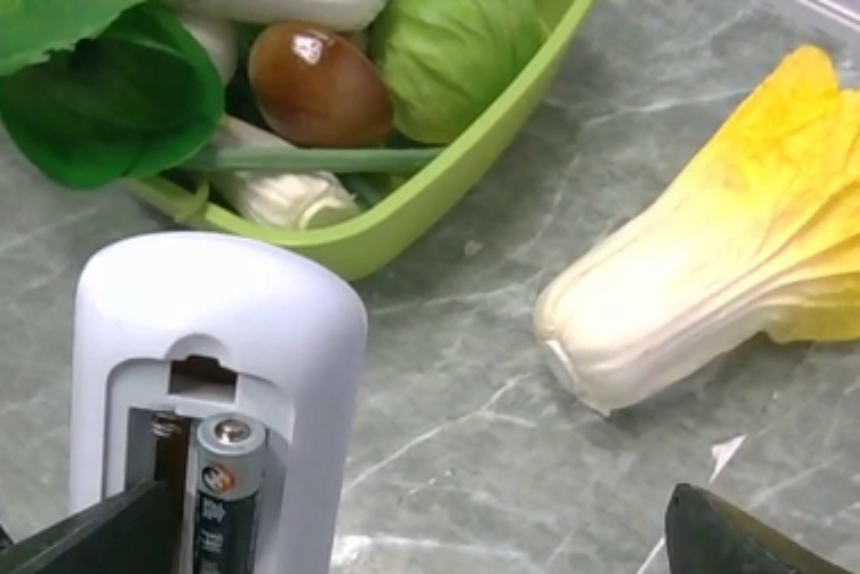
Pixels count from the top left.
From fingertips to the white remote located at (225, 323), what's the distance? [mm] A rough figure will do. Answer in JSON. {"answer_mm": 44}
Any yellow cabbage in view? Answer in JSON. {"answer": true}
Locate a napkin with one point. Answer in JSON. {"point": null}
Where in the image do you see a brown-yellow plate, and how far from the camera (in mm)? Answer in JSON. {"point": null, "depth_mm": null}
